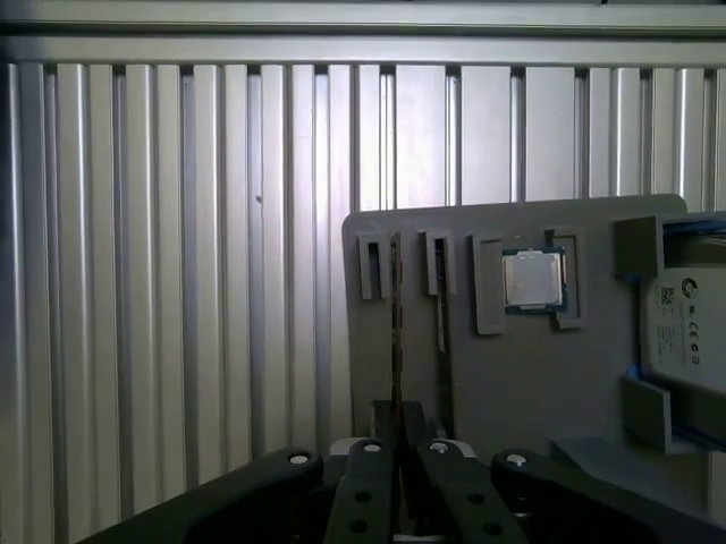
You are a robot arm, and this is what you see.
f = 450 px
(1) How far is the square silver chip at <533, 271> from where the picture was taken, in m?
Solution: Approx. 0.252 metres.
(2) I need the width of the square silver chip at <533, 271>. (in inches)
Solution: Approx. 1.3 inches.
